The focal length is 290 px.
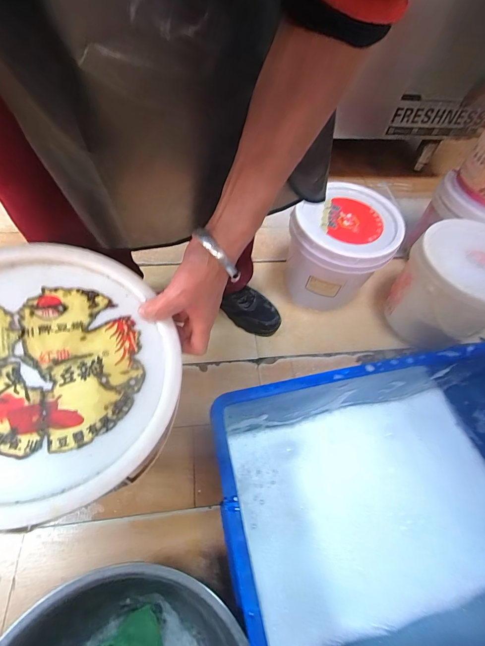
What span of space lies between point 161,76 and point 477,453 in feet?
2.68

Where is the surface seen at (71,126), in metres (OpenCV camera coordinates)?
(-0.180, -0.207, 0.310)

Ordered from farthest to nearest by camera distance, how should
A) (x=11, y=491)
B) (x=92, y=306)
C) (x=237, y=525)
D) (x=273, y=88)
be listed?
(x=237, y=525) > (x=92, y=306) > (x=273, y=88) > (x=11, y=491)

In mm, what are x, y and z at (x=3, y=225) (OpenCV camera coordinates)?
(-724, -296, 893)

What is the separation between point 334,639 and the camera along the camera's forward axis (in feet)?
1.39

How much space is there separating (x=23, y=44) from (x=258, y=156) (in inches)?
9.24

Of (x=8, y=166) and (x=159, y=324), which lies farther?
(x=8, y=166)

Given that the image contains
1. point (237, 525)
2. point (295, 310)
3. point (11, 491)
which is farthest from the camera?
point (295, 310)

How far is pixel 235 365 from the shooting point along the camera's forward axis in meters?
0.70

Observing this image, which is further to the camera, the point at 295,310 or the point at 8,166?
the point at 295,310

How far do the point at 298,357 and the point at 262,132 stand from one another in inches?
21.42

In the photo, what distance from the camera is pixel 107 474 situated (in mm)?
251

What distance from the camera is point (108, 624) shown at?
446 mm

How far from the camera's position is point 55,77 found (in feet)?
0.96

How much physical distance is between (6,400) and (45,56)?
0.32m

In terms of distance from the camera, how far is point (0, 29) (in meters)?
0.25

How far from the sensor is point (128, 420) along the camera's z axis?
278mm

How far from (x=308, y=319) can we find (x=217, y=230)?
0.54 metres

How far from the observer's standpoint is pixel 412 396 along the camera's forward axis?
0.60 metres

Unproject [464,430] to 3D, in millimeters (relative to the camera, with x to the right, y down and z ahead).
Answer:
(456, 221, 603)

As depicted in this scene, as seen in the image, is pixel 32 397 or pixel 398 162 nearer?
pixel 32 397

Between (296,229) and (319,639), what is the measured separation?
700 mm

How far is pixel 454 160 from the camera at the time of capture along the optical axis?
121.9 centimetres
